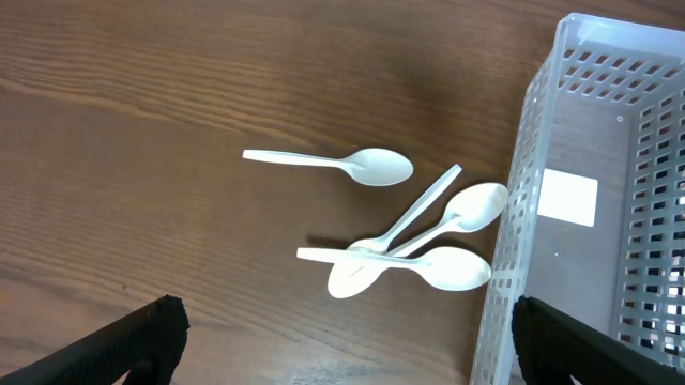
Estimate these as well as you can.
(1) Does the surface at (567,280) appear deeper in the image than the surface at (271,36)? (Y/N)
Solution: N
(2) depth from camera for the surface at (199,250)
In inches, please.
Solution: 13.1 inches
(3) is the surface at (630,264) further away than 17 inches from cam
(Y/N)
Solution: N
(4) Which of the surface at (10,280) or the surface at (532,139) is the shorter distance from the camera?
Solution: The surface at (532,139)
(5) Please report the distance between the lens and the surface at (133,172). In inches, please.
Solution: 14.0 inches
(6) How far do you reckon the surface at (630,264) is from the surface at (271,36), in inches?
Solution: 16.1 inches
